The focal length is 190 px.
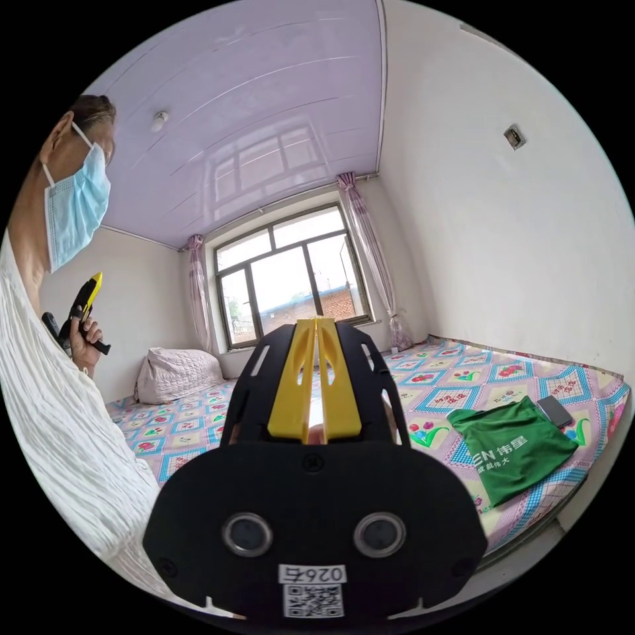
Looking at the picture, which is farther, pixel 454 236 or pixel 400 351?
pixel 400 351

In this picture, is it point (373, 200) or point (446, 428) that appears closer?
point (446, 428)

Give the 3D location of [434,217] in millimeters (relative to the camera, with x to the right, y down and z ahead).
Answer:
(1034, -933, 1309)

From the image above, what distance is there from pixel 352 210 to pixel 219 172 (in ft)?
5.619

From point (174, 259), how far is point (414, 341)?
3.856 metres

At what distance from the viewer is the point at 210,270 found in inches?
105.08

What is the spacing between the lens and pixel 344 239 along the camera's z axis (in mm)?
2495

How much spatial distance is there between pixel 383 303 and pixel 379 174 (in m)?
1.887

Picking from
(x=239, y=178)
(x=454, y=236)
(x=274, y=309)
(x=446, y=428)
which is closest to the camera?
(x=446, y=428)

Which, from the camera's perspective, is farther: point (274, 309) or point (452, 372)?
point (274, 309)

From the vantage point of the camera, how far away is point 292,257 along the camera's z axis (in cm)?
259.8

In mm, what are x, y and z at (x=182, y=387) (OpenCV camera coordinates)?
(-1569, 748, 1777)

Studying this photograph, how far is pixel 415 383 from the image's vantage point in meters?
1.057

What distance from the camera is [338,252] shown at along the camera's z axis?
2.505m

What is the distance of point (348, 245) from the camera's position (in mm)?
2462

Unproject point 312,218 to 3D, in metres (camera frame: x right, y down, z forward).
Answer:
(-0.073, -1.586, 2.578)

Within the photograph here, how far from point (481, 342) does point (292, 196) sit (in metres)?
2.840

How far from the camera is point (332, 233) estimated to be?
8.232 feet

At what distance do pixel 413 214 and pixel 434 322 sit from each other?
1219 millimetres

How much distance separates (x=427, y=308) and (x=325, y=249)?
1.574 meters

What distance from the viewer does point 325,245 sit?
2.534 meters

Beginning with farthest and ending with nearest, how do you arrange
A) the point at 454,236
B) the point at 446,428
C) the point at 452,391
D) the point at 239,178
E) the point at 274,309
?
the point at 274,309
the point at 239,178
the point at 454,236
the point at 452,391
the point at 446,428

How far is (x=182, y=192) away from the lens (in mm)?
1610
